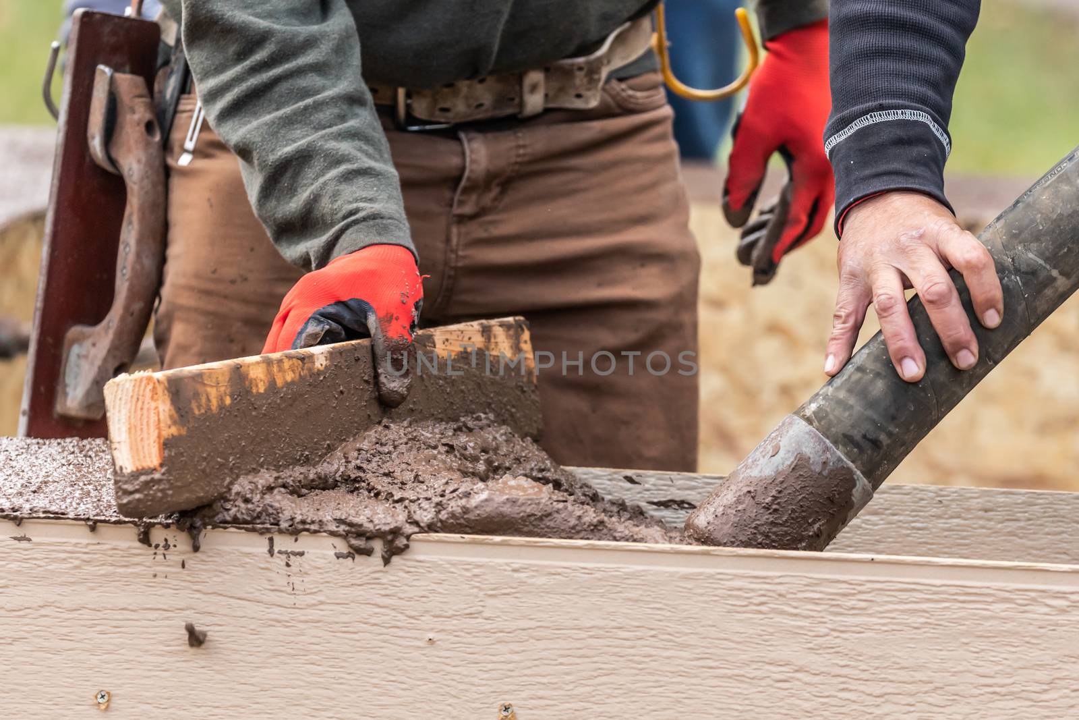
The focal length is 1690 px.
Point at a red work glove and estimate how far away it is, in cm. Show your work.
Position in the image: (788, 135)
Edge pixels: (762, 284), (801, 27)
Span in pixels = sqrt((801 - 762)^2 + (284 - 27)^2) = 260 px
Real span ≈ 21.2 cm
Distance = focal length * real span / span in pixels = 1690 * 21.2 / 260 = 137.8 cm
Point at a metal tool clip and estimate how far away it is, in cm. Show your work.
Position in the image: (192, 136)
Edge pixels: (183, 167), (201, 100)
Span in pixels = sqrt((201 - 183)^2 + (167 - 100)^2) = 69 px
Real span ≈ 5.1 cm
Distance = focal length * real span / span in pixels = 1690 * 5.1 / 69 = 124.9 cm
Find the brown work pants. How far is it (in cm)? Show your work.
Position in the image: (496, 260)
Edge pixels: (172, 226), (694, 286)
Span in pixels = sqrt((694 - 172)^2 + (286 - 226)^2) = 525 px
Real span ≈ 40.4 cm
Distance = focal length * real span / span in pixels = 1690 * 40.4 / 525 = 130.0 cm
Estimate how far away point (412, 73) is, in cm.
119.4
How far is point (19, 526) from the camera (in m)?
0.932
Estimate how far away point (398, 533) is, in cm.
91.3
